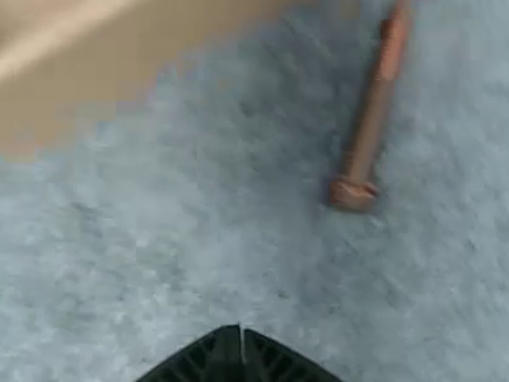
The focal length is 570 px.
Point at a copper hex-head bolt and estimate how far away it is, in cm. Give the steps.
Location: (353, 192)
Opposite edges: (347, 209), (410, 16)
Size in the image = sqrt((410 - 347)^2 + (209 - 16)^2) = 203 px
True size: about 7.4 cm
Depth = focal length * true size / size in the image = 570 * 7.4 / 203 = 20.8 cm
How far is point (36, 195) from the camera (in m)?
0.21
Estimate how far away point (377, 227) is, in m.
0.21
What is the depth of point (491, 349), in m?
0.21
